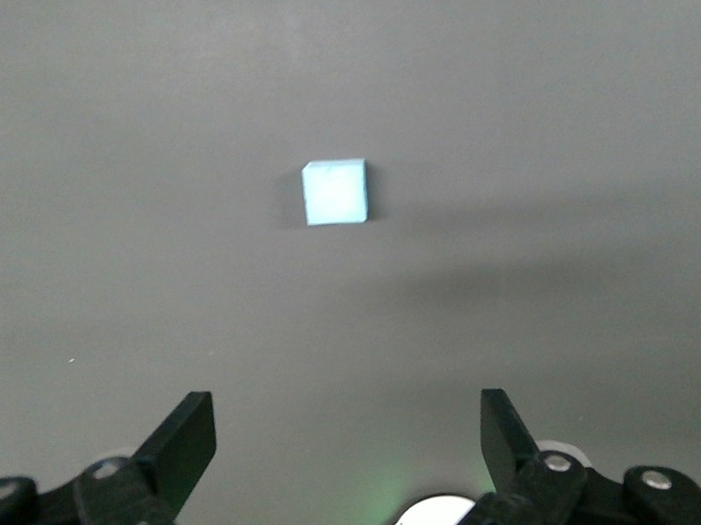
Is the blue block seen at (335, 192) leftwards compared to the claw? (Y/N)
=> Y
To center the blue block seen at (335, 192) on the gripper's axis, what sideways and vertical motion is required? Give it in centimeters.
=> The gripper should go 3 cm left and 9 cm up.
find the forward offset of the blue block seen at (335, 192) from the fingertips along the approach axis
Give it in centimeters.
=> Around 31 cm forward.
